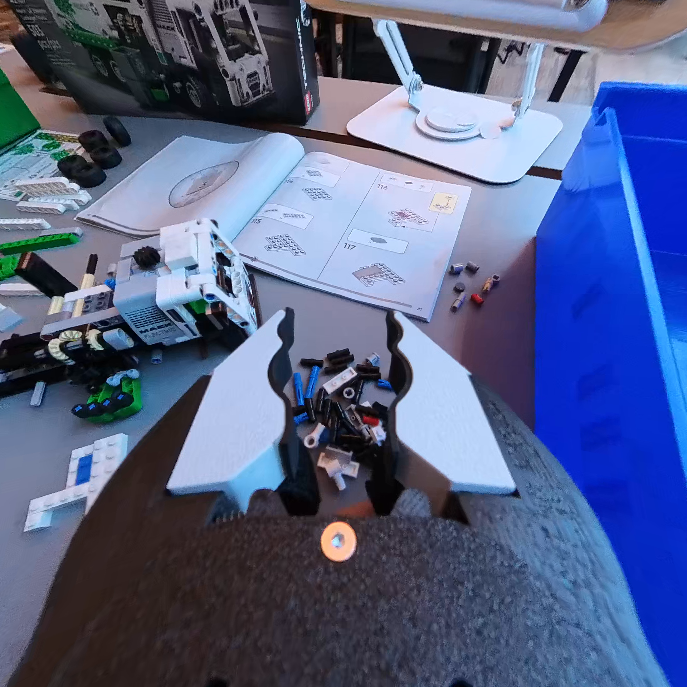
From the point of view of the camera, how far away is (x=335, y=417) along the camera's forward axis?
0.585 feet

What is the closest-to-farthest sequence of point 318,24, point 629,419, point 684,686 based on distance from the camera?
point 684,686 → point 629,419 → point 318,24

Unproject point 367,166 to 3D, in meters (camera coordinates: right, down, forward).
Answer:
(0.026, -0.195, 0.317)

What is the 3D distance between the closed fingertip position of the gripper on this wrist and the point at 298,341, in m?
0.074

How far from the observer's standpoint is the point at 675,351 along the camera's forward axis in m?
0.196

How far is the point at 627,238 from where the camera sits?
118 mm

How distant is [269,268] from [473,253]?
179 mm

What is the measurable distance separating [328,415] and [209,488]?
123 millimetres

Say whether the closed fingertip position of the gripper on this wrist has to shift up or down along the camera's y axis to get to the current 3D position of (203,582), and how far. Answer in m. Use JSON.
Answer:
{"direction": "down", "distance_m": 0.052}

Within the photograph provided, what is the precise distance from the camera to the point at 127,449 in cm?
18.3

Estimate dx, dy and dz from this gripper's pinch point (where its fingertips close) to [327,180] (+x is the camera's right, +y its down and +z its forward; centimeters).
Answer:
(-1.6, -15.6, 15.2)

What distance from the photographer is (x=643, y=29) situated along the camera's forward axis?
178 mm

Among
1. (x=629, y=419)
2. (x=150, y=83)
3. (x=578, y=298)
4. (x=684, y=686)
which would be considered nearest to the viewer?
(x=684, y=686)

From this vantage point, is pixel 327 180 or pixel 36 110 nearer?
pixel 327 180

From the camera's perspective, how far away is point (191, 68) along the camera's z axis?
0.356 m

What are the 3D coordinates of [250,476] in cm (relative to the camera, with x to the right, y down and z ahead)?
(-2.1, 3.0, 6.5)

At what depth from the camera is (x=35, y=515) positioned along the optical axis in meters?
0.161

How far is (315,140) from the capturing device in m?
0.363

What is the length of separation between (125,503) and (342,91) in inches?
21.71

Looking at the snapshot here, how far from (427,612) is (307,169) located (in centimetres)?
35.7

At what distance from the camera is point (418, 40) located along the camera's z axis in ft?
3.233

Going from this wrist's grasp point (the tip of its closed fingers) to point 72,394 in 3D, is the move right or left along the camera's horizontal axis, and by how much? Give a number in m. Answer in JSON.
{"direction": "left", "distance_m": 0.191}

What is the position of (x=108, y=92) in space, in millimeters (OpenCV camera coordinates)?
(-328, -349, 402)

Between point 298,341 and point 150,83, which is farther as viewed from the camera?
point 150,83

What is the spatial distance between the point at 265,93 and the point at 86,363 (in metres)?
0.379

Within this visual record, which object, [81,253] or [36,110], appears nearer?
[81,253]

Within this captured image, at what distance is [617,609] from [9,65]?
1049 mm
